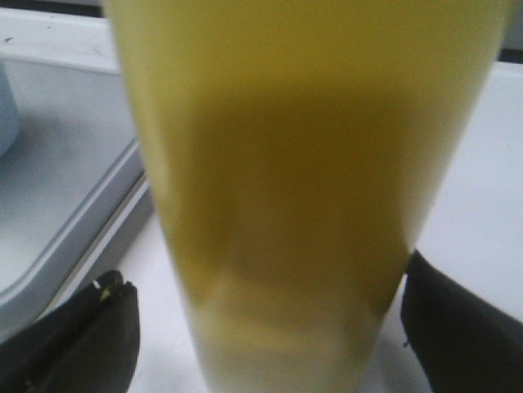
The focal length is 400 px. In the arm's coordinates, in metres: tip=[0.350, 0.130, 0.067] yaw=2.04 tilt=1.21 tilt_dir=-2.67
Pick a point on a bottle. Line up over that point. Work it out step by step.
Bottle: pixel (287, 164)
Spot straight below the gripper: (271, 381)
Gap right in the image ≈ 0.003 m
Gap up in the image ≈ -0.016 m, after correcting for the viewing angle (in raw pixels, the point is above the landing spot)
Image right, in the arm's axes = (cos(yaw), sin(yaw)) = (cos(2.04), sin(2.04)) = (-0.452, 0.892)
Image up, in the arm's axes = (-sin(yaw), cos(yaw)) = (-0.892, -0.452)
Move = gap right × image right + gap up × image up = 0.003 × (-0.452, 0.892) + (-0.016) × (-0.892, -0.452) = (0.013, 0.010) m
Goal = tip + move = (0.350, 0.130) + (0.013, 0.010) = (0.363, 0.140) m
Length of the move = √(0.013² + 0.010²) = 0.016 m
Lined up before the move (within 0.02 m)? 0.016 < 0.02, so yes
